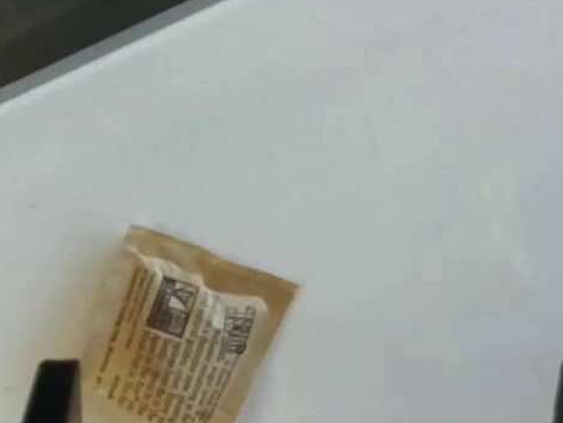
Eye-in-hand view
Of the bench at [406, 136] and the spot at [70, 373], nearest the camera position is the spot at [70, 373].
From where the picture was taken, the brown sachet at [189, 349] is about 9.2 in away.
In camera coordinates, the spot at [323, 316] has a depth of 9.7 in.
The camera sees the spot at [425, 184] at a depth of 9.3 in.
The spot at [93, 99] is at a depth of 8.6 in.
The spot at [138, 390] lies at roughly 9.2 in from the camera.
